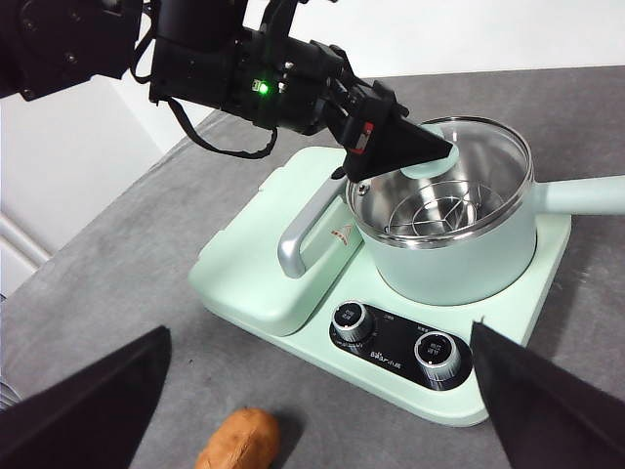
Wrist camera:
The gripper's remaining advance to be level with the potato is 19 cm.
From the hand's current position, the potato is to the left.
